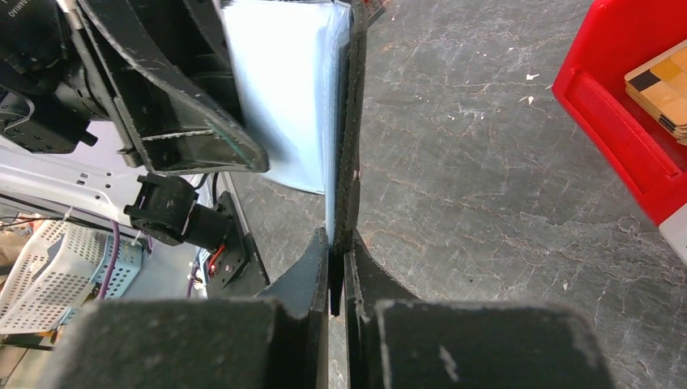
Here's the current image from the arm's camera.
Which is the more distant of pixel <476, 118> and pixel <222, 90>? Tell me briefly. pixel <476, 118>
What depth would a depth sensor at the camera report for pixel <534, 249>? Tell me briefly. Roughly 24.7 cm from the viewpoint.
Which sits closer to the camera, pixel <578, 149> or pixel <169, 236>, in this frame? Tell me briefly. Pixel <578, 149>, it seems.
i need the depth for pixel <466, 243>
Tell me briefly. About 28.5 cm from the camera.
